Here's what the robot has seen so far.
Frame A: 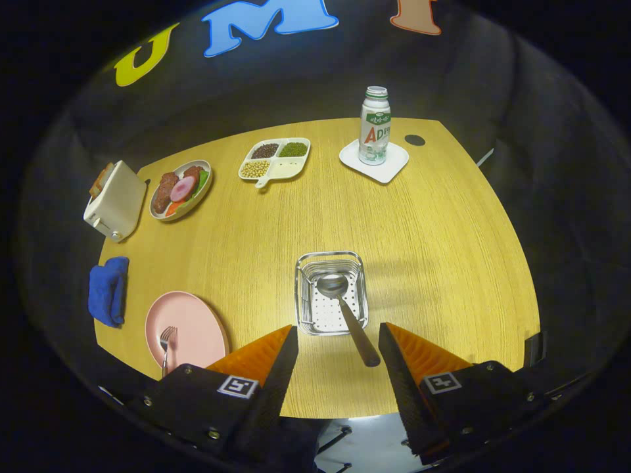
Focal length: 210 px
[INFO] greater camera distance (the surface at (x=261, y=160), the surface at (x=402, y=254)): surface at (x=261, y=160)
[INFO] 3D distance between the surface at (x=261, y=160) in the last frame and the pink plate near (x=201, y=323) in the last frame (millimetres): 405
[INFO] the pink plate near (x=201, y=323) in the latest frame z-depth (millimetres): 286
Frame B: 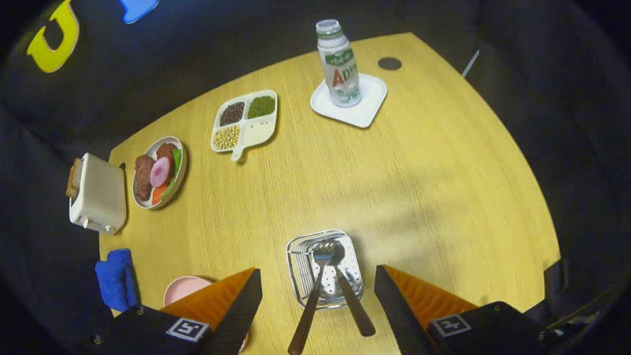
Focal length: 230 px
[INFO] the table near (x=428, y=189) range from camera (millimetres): 323
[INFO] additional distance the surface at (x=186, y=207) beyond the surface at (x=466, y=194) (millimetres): 119
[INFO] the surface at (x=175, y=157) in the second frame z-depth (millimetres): 451
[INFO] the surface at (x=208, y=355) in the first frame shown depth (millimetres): 260
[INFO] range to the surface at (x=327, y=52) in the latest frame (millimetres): 315
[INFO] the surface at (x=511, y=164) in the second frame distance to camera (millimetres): 294
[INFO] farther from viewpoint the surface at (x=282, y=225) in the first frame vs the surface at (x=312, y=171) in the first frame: surface at (x=312, y=171) in the first frame
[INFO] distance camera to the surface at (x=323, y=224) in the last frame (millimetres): 337
